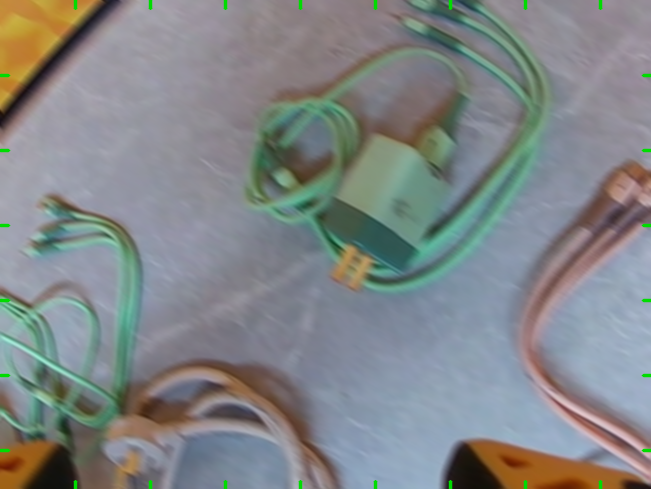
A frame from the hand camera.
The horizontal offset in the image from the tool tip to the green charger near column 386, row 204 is 4.6 cm to the right.
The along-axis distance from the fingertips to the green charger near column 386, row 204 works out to 11.6 cm.
